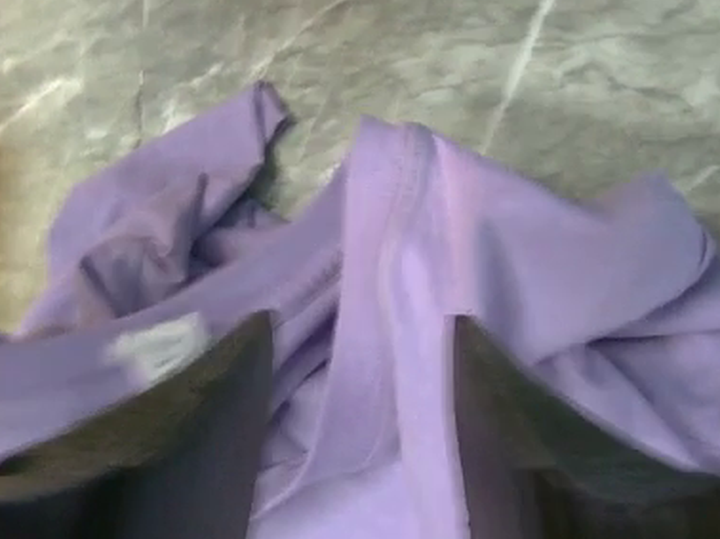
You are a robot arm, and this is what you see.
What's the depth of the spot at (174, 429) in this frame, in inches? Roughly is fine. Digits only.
4
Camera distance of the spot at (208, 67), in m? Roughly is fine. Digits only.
0.35
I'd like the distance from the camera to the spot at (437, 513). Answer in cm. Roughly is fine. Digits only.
24
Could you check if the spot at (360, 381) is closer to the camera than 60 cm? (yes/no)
yes
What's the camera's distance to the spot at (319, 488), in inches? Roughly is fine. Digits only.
10
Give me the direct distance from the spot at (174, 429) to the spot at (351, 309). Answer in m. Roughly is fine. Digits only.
0.15
